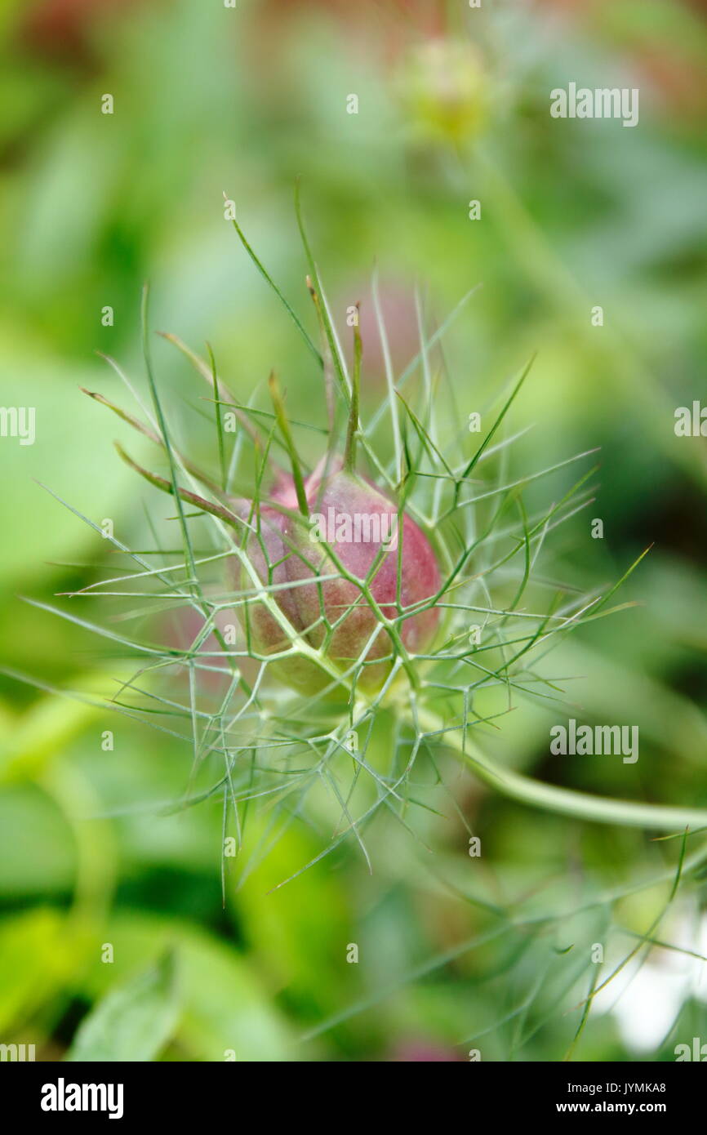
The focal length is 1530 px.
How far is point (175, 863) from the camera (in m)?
0.274
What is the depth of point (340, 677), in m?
0.176
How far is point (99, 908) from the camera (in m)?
0.258
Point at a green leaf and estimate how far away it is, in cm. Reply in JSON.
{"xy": [131, 1018], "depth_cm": 21.3}
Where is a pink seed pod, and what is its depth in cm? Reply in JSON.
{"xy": [338, 578], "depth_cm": 17.7}
